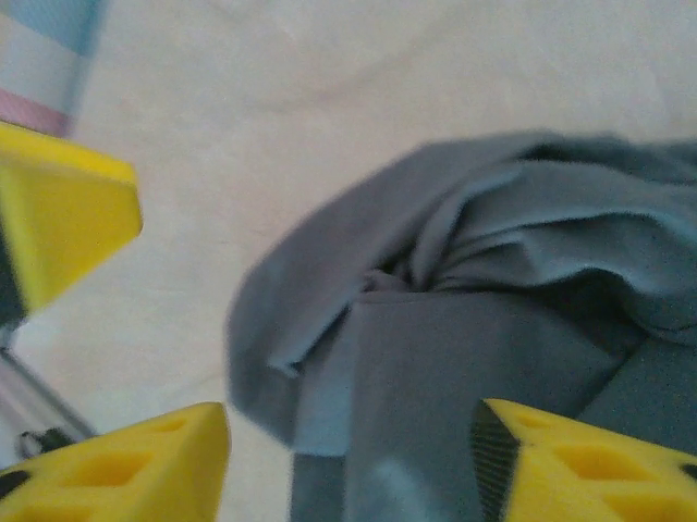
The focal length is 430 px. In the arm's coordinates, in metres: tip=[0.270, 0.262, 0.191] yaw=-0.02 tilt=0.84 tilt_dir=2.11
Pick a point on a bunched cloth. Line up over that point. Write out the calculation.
Bunched cloth: at (479, 326)
Where the gripper would land: (458, 396)
Offset right in the image ≈ 0.008 m
Offset up in the image ≈ 0.026 m
Image right, in the arm's axes = (cos(yaw), sin(yaw)) = (cos(-0.02), sin(-0.02)) = (1.000, -0.020)
Image up, in the arm's axes = (-sin(yaw), cos(yaw)) = (0.020, 1.000)
Move = offset right × image right + offset up × image up = 0.008 × (1.000, -0.020) + 0.026 × (0.020, 1.000) = (0.009, 0.026) m
Target = tip + move = (0.270, 0.262) + (0.009, 0.026) = (0.279, 0.288) m
Length of the move = √(0.009² + 0.026²) = 0.028 m
Already lined up (within 0.02 m)? 0.028 ≥ 0.02, so no
